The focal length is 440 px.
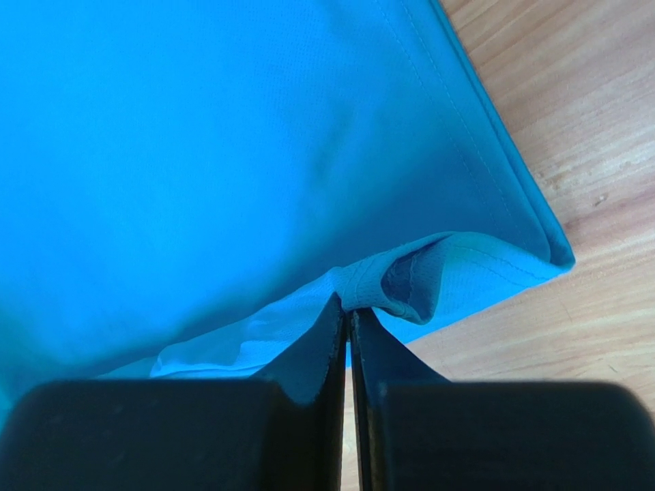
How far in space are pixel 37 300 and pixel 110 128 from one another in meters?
0.194

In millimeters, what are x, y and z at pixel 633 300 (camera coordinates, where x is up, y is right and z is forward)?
(-24, 133, 183)

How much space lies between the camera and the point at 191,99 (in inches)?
8.82

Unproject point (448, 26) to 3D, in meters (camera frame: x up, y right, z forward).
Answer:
(0.084, 0.046, 0.164)

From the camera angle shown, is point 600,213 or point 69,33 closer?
point 600,213

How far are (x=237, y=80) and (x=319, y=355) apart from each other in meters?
0.162

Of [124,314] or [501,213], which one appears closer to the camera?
[501,213]

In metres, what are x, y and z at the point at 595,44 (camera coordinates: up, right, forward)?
(0.072, 0.096, 0.150)

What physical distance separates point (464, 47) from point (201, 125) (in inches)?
5.27

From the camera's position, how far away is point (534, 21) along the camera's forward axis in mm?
154

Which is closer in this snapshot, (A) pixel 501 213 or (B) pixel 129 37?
(A) pixel 501 213

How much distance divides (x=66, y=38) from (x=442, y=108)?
0.201 m

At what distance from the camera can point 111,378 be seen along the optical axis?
1.209 ft

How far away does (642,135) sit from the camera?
15.6 centimetres

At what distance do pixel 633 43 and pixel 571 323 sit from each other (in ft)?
0.392

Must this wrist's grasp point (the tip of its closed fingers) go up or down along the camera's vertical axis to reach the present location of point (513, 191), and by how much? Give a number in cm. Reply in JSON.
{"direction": "up", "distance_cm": 3.9}

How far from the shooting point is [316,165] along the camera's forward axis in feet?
0.700

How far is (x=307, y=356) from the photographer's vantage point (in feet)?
0.291

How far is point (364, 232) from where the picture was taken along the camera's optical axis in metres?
0.219

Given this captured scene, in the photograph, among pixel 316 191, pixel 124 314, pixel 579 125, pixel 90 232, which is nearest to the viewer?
pixel 579 125

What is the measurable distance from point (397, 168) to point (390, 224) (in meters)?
0.028

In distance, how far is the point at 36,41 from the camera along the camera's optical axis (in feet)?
0.808

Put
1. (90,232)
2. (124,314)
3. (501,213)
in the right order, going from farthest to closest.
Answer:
(124,314)
(90,232)
(501,213)

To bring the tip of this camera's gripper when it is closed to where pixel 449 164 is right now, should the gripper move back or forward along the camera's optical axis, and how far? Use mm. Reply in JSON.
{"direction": "forward", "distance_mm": 38}

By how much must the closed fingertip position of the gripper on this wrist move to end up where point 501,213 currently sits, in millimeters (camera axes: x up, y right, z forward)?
(31, 68, 38)

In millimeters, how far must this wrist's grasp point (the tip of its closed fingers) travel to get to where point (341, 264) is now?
84

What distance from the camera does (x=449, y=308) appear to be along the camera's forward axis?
0.205 meters
